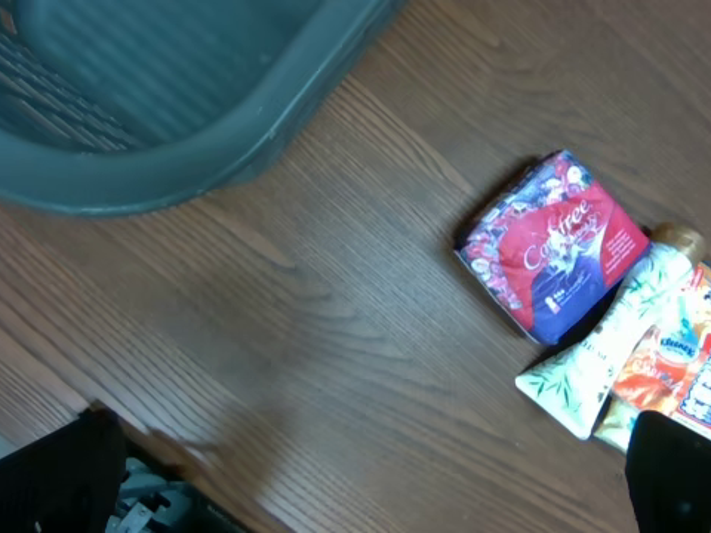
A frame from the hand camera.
farther from camera (the point at x=82, y=287 vs the point at x=18, y=116): the point at x=82, y=287
measured depth of the point at x=582, y=133: 45.6 cm
the point at x=399, y=28 observed depth: 43.8 cm
the point at x=179, y=396 z-depth: 41.9 cm
the point at x=217, y=357 distance from lens: 42.2 cm
range the point at x=217, y=357 to the point at x=477, y=142: 30.6 cm
the point at x=399, y=28 distance from the point at x=179, y=396: 38.2 cm
dist the point at x=82, y=287 to the point at x=582, y=133: 47.5 cm
